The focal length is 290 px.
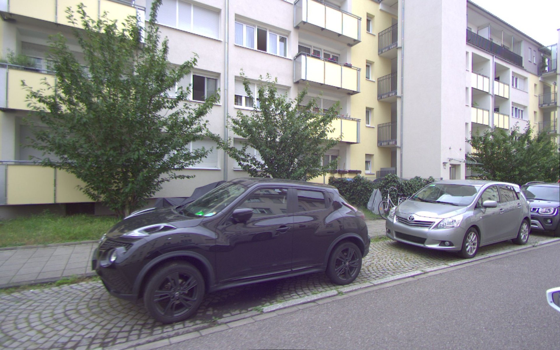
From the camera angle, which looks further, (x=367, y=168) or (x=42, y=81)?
(x=367, y=168)

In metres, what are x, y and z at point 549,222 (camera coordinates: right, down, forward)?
(7.99, 1.29, 8.57)

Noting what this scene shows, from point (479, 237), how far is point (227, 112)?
10.3 metres

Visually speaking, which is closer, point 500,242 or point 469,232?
point 469,232

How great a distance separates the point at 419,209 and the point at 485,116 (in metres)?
24.6

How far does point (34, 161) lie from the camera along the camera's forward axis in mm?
8933

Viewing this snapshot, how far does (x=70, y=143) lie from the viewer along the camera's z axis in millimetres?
7429

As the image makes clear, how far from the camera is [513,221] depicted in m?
7.37

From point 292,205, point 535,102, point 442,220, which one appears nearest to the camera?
point 292,205

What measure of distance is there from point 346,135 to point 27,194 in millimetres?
13453

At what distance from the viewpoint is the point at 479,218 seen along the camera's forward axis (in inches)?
251

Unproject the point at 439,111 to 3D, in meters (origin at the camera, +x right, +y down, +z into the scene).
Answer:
(7.89, -3.18, 14.43)

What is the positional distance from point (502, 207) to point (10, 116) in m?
14.6

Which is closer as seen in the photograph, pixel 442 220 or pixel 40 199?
pixel 442 220

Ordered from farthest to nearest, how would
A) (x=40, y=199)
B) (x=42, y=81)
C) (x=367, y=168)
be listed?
1. (x=367, y=168)
2. (x=40, y=199)
3. (x=42, y=81)

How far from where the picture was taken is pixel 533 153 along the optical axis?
19.6 metres

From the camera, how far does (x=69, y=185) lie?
9.38 meters

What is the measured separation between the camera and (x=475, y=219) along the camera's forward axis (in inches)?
249

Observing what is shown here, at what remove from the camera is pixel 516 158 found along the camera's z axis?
62.7 feet

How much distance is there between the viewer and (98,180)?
7615mm

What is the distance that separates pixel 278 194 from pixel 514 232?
7.05m

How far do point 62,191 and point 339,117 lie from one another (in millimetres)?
12278

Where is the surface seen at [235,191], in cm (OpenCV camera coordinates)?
(-62, 19, 381)
